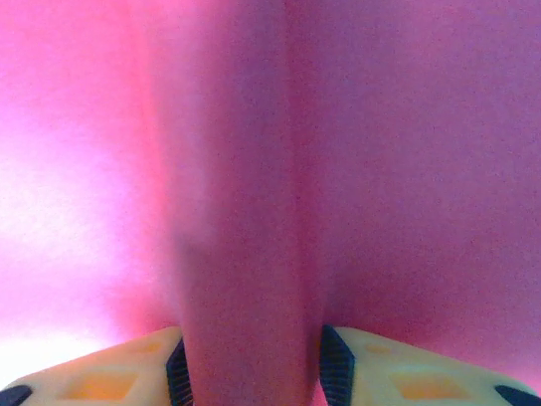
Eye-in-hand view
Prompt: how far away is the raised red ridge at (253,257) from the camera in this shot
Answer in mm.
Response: 73 millimetres

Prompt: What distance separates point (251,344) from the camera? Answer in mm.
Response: 78 millimetres

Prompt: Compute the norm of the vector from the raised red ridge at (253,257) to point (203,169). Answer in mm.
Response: 19 millimetres

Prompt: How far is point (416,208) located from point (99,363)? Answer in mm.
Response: 69 millimetres

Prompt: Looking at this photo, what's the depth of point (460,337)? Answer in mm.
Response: 92 millimetres

